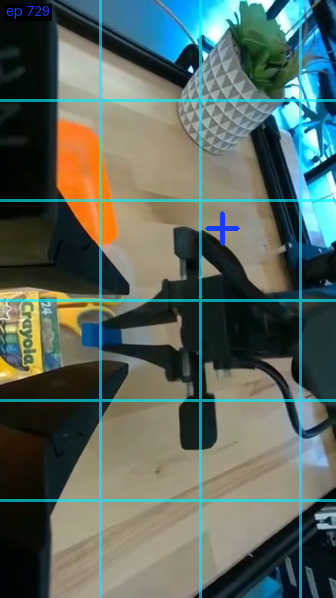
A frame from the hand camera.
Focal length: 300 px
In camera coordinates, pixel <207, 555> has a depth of 32.6 cm.
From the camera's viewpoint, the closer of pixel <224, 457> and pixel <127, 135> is pixel <224, 457>.
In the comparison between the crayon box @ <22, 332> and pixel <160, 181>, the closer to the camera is the crayon box @ <22, 332>.
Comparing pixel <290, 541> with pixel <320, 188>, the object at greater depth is pixel <320, 188>.
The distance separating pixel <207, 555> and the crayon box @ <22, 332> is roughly 31.1 cm.
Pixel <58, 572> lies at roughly 24.9 cm from the camera.
